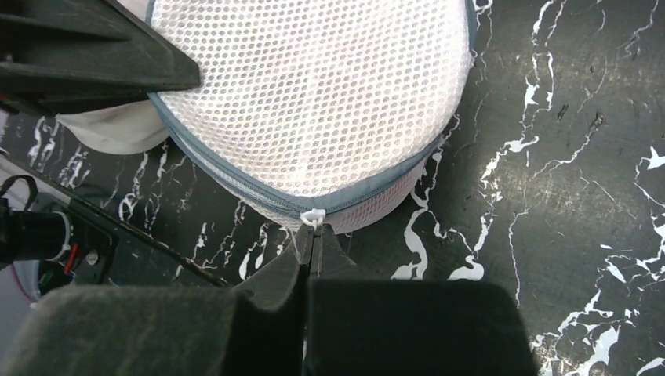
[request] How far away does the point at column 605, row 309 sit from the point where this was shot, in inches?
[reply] ~8.4 inches.
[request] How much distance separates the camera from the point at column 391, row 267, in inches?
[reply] ~10.8 inches.
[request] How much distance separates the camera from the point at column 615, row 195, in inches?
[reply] ~8.7 inches.
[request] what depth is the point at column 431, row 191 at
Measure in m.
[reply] ~0.269 metres.
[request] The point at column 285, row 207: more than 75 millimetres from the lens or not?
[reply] Yes.
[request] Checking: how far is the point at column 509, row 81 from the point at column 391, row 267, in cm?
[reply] ~17.0 centimetres.
